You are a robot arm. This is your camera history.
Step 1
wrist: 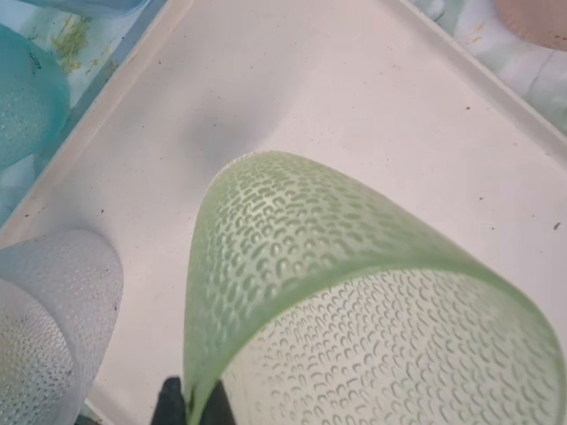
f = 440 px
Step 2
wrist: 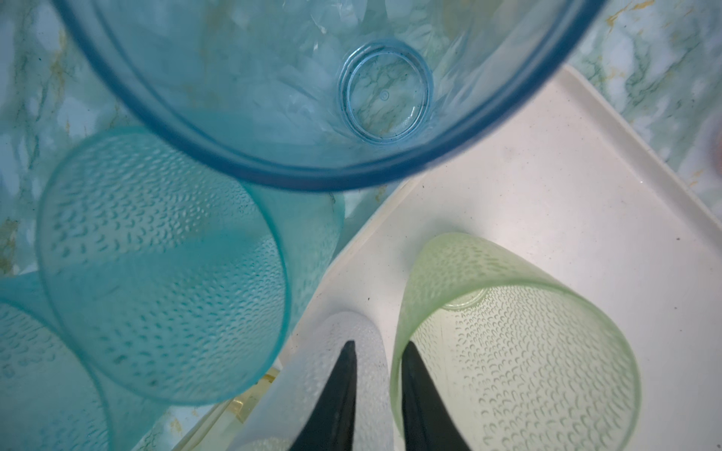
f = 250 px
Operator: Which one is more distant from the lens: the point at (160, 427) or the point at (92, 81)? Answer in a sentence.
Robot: I think the point at (160, 427).
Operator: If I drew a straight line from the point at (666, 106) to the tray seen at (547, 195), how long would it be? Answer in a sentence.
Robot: The distance is about 8.2 cm.
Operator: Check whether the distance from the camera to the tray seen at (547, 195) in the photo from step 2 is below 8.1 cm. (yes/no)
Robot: no
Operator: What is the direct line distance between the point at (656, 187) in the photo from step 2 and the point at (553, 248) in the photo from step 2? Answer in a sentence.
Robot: I get 6.6 cm.
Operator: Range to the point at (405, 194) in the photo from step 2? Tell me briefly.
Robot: Around 17.0 cm.
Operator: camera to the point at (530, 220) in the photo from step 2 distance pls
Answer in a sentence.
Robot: The camera is 16.6 cm from the point at (530, 220) in the photo from step 2.
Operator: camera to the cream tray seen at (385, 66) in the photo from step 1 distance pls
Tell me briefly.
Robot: About 24.0 cm.
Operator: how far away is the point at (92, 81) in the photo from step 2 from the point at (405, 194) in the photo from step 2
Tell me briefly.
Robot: Around 24.0 cm.
